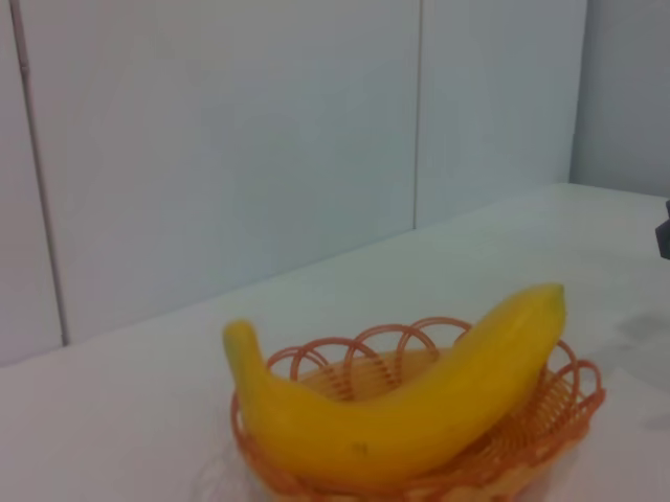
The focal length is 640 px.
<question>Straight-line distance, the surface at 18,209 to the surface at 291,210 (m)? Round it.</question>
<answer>0.22 m</answer>
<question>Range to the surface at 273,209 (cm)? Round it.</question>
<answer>Looks like 53 cm.</answer>
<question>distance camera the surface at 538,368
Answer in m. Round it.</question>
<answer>I'd say 0.31 m.</answer>
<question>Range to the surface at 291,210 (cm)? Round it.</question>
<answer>It's roughly 55 cm from the lens.</answer>
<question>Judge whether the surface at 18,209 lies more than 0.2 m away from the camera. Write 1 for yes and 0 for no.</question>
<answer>1</answer>
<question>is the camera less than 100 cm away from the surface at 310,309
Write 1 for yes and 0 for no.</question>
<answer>1</answer>
